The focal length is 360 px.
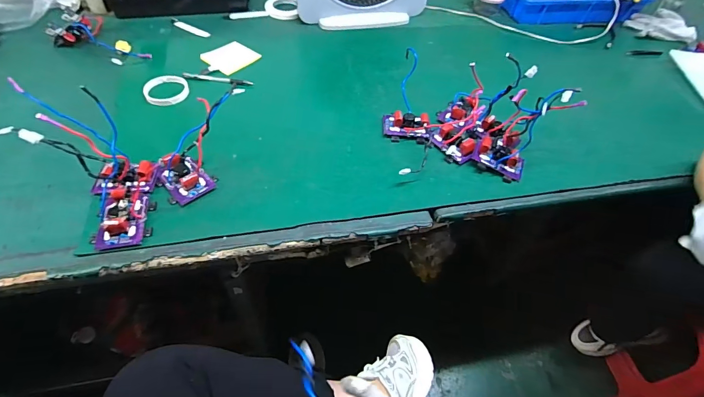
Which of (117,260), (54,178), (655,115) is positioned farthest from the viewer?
(655,115)

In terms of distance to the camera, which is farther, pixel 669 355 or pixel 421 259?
pixel 421 259

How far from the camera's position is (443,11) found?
1.144 meters

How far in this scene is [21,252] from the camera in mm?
534

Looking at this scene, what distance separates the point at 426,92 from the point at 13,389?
47.61 inches

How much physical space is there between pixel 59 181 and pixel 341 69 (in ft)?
2.006

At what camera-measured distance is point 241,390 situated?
0.505 m

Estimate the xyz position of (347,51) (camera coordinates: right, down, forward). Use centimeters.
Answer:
(-1.1, -38.4, 95.1)

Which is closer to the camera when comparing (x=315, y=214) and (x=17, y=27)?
(x=315, y=214)

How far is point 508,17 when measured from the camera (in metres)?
1.154

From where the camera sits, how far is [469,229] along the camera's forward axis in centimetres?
131.0

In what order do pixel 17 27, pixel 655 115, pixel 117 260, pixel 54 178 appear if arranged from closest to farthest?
pixel 117 260, pixel 54 178, pixel 17 27, pixel 655 115

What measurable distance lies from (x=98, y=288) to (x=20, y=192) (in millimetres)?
296

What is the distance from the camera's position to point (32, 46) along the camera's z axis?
876 millimetres

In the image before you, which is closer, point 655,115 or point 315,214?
point 315,214

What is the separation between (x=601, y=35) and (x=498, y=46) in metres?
0.301

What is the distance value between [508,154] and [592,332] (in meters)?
0.756

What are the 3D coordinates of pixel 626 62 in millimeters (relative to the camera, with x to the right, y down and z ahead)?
(895, -442, 1187)

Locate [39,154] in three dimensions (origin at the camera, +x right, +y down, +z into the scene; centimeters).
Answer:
(-57.1, -8.0, 66.4)

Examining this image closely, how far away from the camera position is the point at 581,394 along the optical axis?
3.748 feet

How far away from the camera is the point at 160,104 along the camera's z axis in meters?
0.767

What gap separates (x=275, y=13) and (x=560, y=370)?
1409 mm

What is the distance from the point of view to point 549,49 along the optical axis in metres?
1.172
